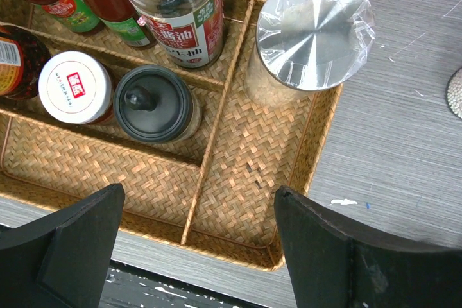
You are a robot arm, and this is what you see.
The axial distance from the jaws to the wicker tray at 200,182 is 2.9 in.
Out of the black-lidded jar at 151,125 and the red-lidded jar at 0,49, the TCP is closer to the black-lidded jar.
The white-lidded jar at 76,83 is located 6.2 in from the end effector's fingertips.
